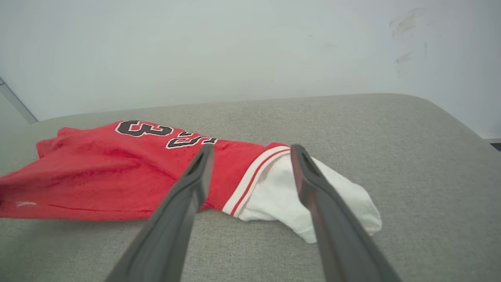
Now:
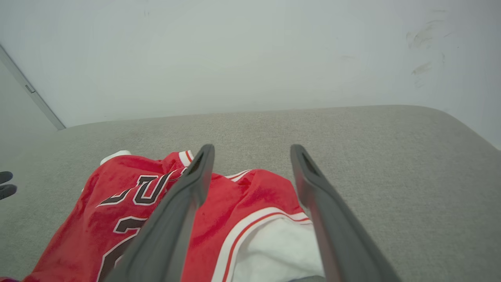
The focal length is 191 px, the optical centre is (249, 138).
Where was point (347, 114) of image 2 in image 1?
[331, 102]
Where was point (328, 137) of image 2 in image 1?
[312, 124]
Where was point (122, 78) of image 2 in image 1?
[98, 67]
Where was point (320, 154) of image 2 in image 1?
[303, 140]
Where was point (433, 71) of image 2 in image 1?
[415, 60]
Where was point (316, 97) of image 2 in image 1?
[300, 87]
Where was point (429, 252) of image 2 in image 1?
[414, 236]
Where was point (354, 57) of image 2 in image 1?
[338, 46]
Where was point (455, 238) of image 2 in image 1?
[439, 221]
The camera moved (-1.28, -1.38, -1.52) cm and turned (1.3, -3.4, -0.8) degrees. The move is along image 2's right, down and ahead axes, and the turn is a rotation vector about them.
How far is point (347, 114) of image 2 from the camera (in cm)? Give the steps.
Match in image 1: (331, 102)
Lens distortion: small
Corrected for the turn = (331, 102) rotated by (-1.3, 3.4, 0.8) degrees = (345, 107)
Shift in y = 107 - 114 = -7 px, too small to triangulate
Depth by eye ≈ 40.7 cm
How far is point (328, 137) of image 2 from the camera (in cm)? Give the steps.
Match in image 1: (312, 124)
Lens distortion: small
Corrected for the turn = (312, 124) rotated by (-1.3, 3.4, 0.8) degrees = (325, 129)
Shift in y = 129 - 137 = -8 px, too small to triangulate
Depth by eye ≈ 34.2 cm
